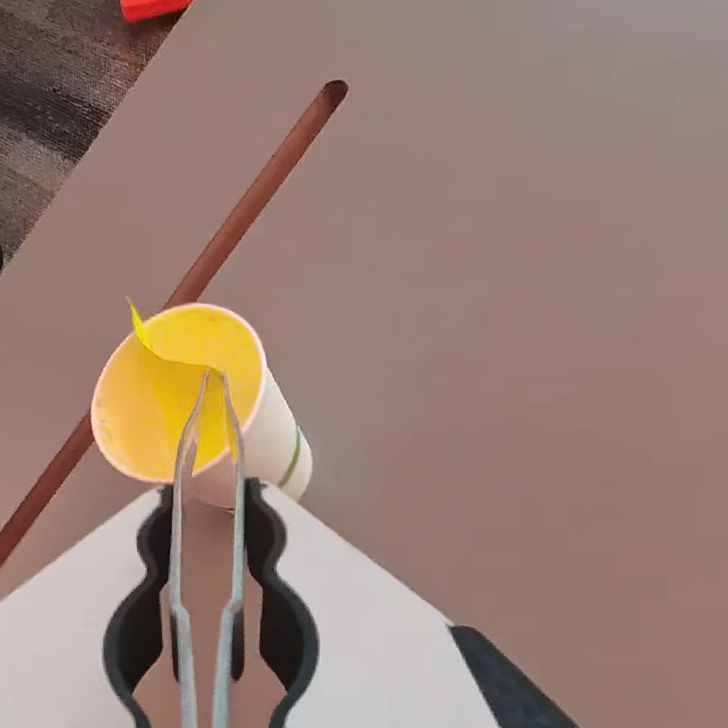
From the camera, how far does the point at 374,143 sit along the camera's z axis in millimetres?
506

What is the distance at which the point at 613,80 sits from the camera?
18.75 inches

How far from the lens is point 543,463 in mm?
383

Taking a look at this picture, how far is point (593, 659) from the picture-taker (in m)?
0.33

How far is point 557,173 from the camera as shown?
0.46 metres
